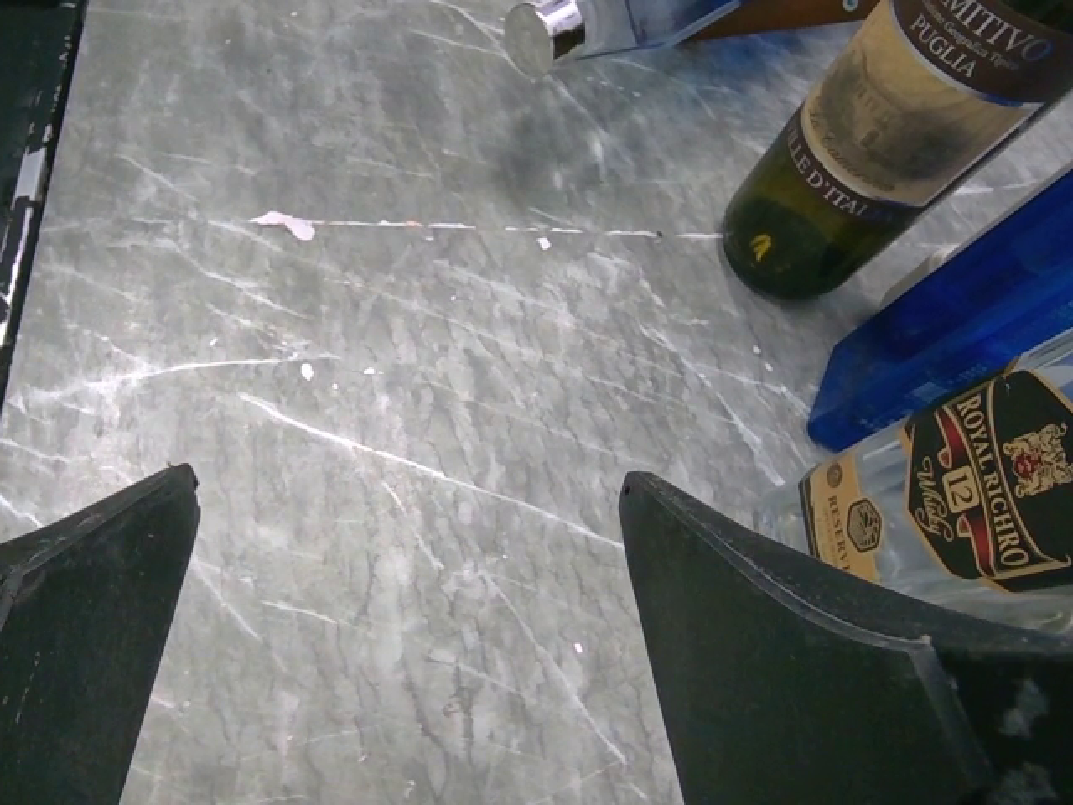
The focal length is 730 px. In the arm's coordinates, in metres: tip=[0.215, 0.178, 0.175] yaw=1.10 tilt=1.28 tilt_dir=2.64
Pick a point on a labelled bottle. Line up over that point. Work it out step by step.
Labelled bottle: pixel (1038, 272)
Spot straight below the gripper: (376, 602)
Gap right in the picture ≈ 0.216 m
Gap up in the picture ≈ 0.094 m
Picture right, in the arm's axes = (cos(yaw), sin(yaw)) = (cos(1.10), sin(1.10)) = (0.454, 0.891)
Picture up, in the arm's axes = (-sin(yaw), cos(yaw)) = (-0.891, 0.454)
Move = gap right × picture right + gap up × picture up = 0.216 × (0.454, 0.891) + 0.094 × (-0.891, 0.454) = (0.014, 0.235) m
Goal = tip + move = (0.215, 0.178) + (0.014, 0.235) = (0.229, 0.413) m
Distance to move = √(0.014² + 0.235²) = 0.235 m
Lined up before moving (within 0.02 m)? 0.235 ≥ 0.02, so no
